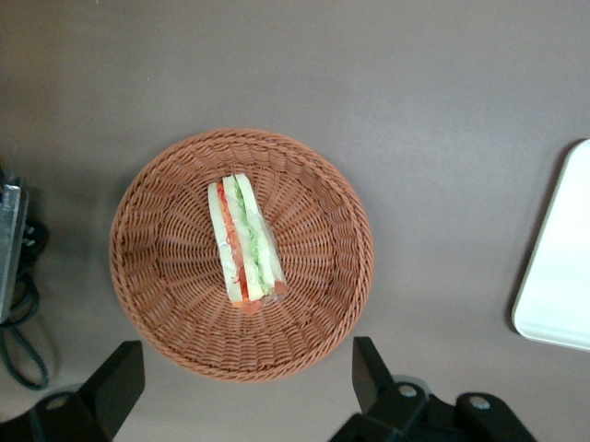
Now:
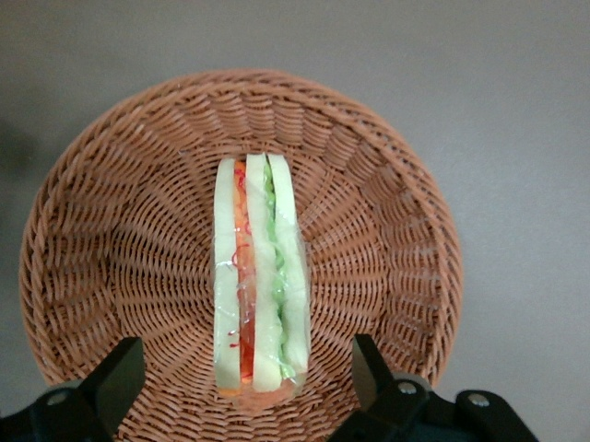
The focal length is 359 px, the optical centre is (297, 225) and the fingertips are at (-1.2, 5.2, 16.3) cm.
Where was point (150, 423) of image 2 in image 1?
[209, 351]
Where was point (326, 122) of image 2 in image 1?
[263, 148]
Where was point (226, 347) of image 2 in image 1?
[232, 283]
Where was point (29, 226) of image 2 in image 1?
[111, 251]
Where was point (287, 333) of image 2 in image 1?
[261, 271]
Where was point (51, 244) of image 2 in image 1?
[125, 258]
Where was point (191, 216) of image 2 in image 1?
[200, 222]
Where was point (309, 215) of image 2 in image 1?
[270, 204]
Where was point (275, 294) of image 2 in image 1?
[252, 253]
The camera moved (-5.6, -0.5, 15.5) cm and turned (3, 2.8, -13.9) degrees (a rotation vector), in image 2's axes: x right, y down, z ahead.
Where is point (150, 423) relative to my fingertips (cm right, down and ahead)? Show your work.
Match in image 1: (209, 351)
Lens distortion: small
Corrected for the turn = (209, 351) rotated by (-3, -2.8, 13.9) degrees = (157, 346)
Disparity in y = 346 - 423 = -77 px
Pixels from centre = 346 - 225 = 121 px
Depth = (focal length * move down - pixels from centre * move ahead) / disparity = (359 * (-0.5) - 121 * 15.5) / (-77) = (-179.5 - 1875.5) / (-77) = -2055 / (-77) = 26.7 cm
Right of the camera ~ -11.1 cm
Down from the camera ~ 14.8 cm
Offset = (right, down, depth) - fingertips = (-11.1, 14.8, 26.7) - (-1.2, 5.2, 16.3) = (-9.9, 9.6, 10.4) cm
Between the fingers? no
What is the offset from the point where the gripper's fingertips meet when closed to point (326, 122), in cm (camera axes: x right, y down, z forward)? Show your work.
Match in image 1: (263, 148)
Lens distortion: small
Corrected for the turn = (263, 148) rotated by (-3, -2.8, 13.9) degrees = (263, 159)
Disparity in x = 263 - 326 = -63 px
Pixels from centre = 263 - 297 = -34 px
Depth = (focal length * move right - pixels from centre * move ahead) / disparity = (359 * (-5.6) - (-34) * 15.5) / (-63) = (-2010.4 - (-527)) / (-63) = -1483.4 / (-63) = 23.5 cm
Right of the camera = (x - centre x) * depth / focal length = (326 - 297) * 23.5 / 359 = 1.9 cm
Down from the camera = (y - centre y) * depth / focal length = (122 - 225) * 23.5 / 359 = -6.7 cm
Offset = (right, down, depth) - fingertips = (1.9, -6.7, 23.5) - (-1.2, 5.2, 16.3) = (3.1, -11.9, 7.2) cm
Between the fingers? no
